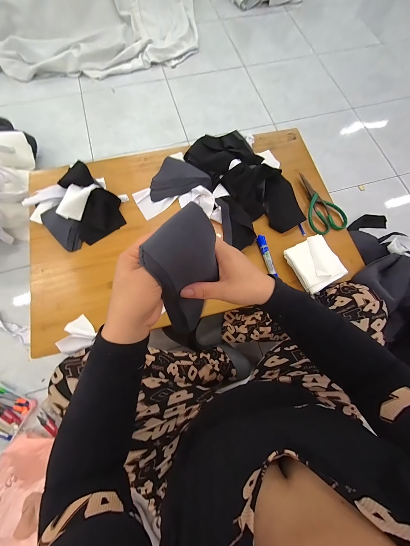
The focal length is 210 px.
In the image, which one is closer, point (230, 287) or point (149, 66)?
point (230, 287)

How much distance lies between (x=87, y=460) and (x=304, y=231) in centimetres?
60.1

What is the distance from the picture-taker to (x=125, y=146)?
926 mm

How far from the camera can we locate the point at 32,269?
1.653 ft

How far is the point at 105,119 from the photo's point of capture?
957mm

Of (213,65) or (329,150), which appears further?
(213,65)

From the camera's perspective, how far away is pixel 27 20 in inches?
38.01

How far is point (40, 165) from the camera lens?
2.795 feet

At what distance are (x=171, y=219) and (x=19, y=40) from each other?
1520 mm

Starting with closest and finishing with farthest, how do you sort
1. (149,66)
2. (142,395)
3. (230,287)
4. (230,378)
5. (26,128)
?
(230,287) → (142,395) → (230,378) → (26,128) → (149,66)

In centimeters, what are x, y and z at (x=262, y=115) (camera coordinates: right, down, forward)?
(26.9, -73.6, 100.1)

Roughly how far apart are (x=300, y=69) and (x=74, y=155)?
1252mm

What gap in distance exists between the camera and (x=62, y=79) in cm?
101.1

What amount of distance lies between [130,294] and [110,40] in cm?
142.7

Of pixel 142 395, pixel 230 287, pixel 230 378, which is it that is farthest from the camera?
pixel 230 378

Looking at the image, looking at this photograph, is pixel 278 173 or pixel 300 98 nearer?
pixel 278 173

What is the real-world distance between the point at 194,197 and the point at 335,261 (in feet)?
1.22

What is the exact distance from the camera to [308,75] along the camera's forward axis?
3.756ft

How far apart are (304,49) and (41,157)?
60.57 inches

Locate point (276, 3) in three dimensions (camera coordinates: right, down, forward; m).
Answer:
(0.420, -1.580, 1.259)

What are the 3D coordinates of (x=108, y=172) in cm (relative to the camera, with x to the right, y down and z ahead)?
(-27.0, -28.0, 59.9)

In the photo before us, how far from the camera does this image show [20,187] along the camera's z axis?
696 millimetres

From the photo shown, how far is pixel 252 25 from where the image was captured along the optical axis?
1313 millimetres
